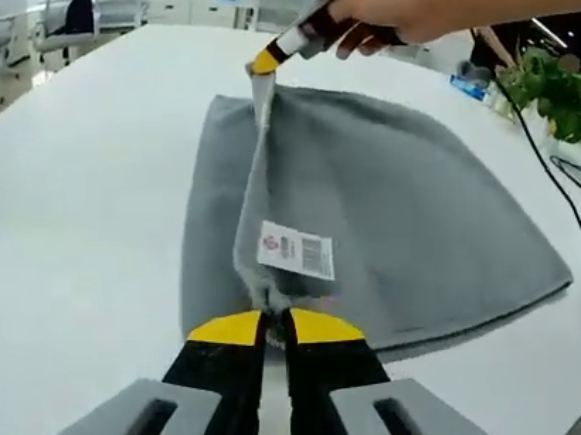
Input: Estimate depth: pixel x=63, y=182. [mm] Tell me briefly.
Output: Looks like 199 millimetres.
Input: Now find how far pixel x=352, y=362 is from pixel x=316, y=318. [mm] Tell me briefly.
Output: The distance is about 27 millimetres.
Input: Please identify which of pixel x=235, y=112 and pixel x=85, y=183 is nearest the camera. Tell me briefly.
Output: pixel x=85, y=183
